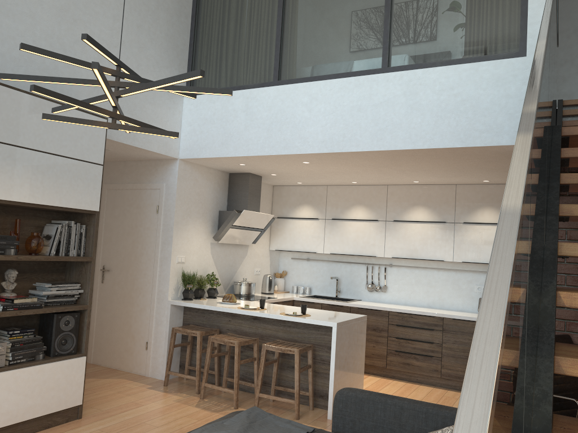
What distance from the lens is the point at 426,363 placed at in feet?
19.1

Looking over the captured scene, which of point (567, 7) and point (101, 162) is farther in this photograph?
point (567, 7)

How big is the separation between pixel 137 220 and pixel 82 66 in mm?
3656

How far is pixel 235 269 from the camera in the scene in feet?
21.4

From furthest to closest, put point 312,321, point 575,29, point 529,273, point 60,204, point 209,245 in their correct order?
point 575,29, point 209,245, point 312,321, point 60,204, point 529,273

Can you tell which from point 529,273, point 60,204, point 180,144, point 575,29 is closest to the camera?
point 529,273

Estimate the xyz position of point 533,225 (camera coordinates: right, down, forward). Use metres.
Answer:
(0.54, 0.02, 1.10)

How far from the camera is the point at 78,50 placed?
4.35 metres

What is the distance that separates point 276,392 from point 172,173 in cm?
257

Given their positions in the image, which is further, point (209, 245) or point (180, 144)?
point (209, 245)

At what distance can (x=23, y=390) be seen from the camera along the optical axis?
3.60 meters

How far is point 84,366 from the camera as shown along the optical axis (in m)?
4.07

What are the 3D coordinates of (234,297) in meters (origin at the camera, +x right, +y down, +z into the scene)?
(-0.60, 0.90, 5.50)

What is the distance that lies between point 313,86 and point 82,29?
2124 millimetres

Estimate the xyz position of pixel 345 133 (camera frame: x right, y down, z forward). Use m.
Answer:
(0.52, -0.76, 4.60)

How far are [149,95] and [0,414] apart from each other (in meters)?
3.15

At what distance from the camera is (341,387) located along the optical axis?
4.60 meters

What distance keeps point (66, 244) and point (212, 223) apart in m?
2.23

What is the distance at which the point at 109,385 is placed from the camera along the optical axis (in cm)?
503

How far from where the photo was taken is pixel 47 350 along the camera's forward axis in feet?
12.8

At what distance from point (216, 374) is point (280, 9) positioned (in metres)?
3.81

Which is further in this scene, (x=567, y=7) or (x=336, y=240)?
(x=567, y=7)

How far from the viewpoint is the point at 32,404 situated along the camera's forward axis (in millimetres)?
3669
